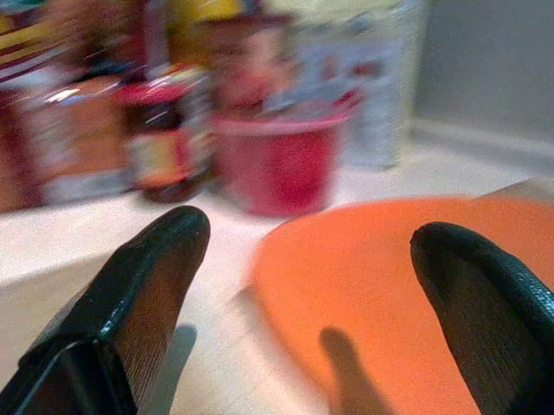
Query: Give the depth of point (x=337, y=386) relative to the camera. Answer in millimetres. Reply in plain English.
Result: The camera is separated from point (x=337, y=386) by 141 mm.
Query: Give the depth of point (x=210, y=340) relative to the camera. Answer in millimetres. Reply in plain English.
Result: The camera is separated from point (x=210, y=340) by 180 mm.
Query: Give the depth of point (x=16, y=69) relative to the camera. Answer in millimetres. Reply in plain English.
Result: The camera is separated from point (x=16, y=69) by 283 mm.
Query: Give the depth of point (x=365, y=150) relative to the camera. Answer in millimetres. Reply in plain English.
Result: The camera is separated from point (x=365, y=150) by 404 mm.
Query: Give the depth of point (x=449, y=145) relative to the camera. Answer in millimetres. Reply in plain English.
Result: The camera is separated from point (x=449, y=145) by 447 mm.
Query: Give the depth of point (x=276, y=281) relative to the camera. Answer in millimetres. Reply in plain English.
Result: The camera is separated from point (x=276, y=281) by 199 mm.
